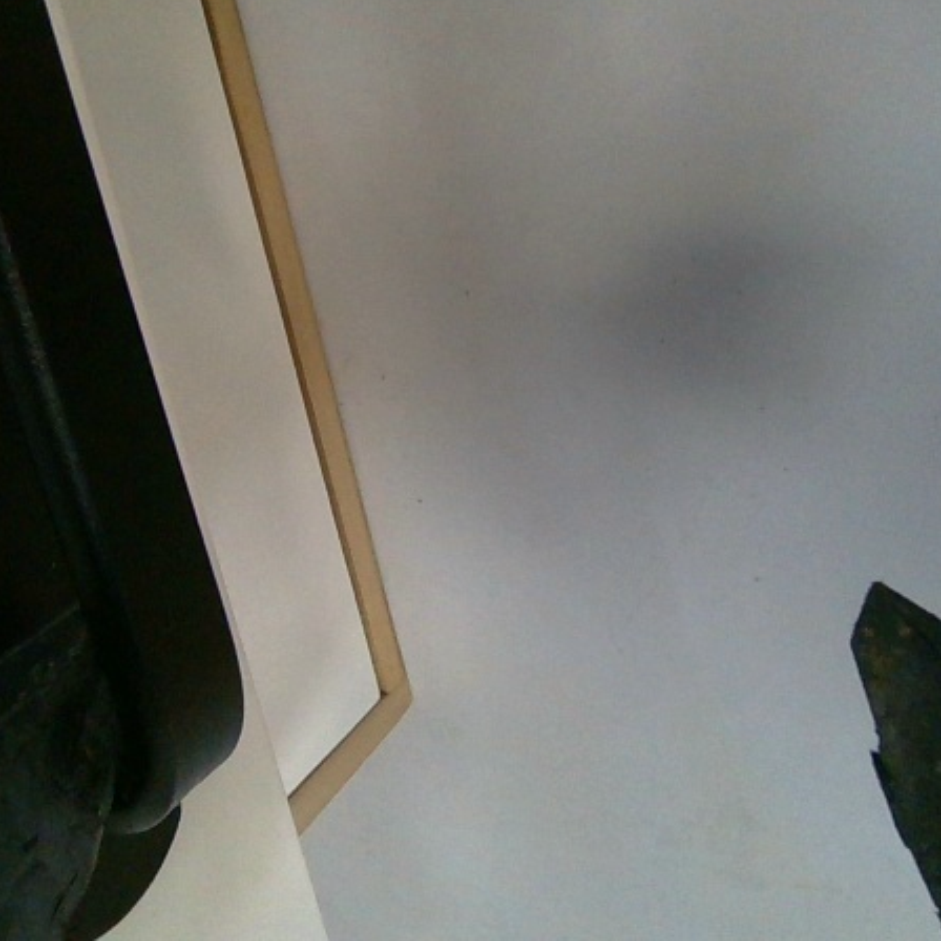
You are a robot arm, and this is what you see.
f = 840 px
Aligning the TCP with the black bar handle near <97, 503> requires a shift to the left.
To face the black bar handle near <97, 503> head-on, the arm should shift in its camera frame up.
